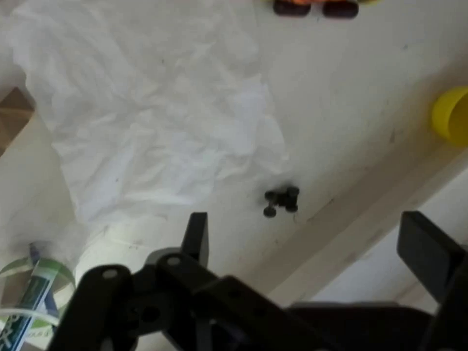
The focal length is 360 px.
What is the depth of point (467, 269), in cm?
10.8
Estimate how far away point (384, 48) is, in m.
0.34
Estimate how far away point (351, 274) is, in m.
0.41
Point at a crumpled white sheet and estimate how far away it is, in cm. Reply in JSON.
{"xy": [158, 112], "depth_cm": 30.8}
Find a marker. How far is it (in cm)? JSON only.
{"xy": [29, 297], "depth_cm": 30.8}
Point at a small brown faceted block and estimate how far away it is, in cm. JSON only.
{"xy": [2, 129], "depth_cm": 26.6}
